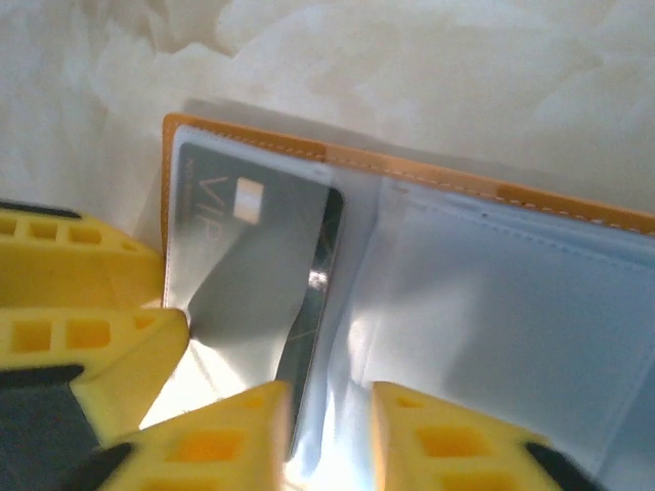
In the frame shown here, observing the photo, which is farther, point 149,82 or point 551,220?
point 149,82

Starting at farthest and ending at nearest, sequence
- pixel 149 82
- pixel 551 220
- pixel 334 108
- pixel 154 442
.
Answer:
1. pixel 149 82
2. pixel 334 108
3. pixel 551 220
4. pixel 154 442

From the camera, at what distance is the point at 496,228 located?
0.09 metres

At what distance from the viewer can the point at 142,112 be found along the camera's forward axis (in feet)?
0.47

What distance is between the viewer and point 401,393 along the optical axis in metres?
0.08

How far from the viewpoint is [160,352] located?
0.12 m

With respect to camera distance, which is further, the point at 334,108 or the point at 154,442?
the point at 334,108

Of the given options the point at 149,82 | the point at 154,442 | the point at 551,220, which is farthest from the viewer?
the point at 149,82

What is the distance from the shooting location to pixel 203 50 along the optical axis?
12.6 cm

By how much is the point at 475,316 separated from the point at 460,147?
3.9cm

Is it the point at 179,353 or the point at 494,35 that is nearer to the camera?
the point at 494,35

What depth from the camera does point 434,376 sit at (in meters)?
0.10

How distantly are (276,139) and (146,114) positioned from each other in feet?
0.19

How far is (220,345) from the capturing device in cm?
12.8

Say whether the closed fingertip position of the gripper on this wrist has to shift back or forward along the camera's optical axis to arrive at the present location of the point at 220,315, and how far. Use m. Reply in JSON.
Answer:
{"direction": "forward", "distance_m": 0.033}

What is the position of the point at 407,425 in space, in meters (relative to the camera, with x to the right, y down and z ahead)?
(0.014, 0.031, 0.070)

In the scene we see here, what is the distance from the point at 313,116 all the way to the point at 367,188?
2.6 centimetres

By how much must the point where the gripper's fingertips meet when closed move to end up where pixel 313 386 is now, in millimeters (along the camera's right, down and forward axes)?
(-5, 3, 21)

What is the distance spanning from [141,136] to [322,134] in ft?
0.25

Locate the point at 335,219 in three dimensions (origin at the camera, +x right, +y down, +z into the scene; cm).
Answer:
(0.2, -0.8, 10.3)

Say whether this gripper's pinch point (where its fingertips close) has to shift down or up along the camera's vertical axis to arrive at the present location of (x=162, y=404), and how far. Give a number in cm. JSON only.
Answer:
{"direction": "down", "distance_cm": 2.5}

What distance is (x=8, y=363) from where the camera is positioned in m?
0.09

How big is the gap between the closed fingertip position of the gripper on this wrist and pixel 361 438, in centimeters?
2.6

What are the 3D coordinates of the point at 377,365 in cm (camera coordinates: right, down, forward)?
(1.3, 3.1, 10.7)

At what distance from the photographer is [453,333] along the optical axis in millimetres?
97

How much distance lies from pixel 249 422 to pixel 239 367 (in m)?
0.06
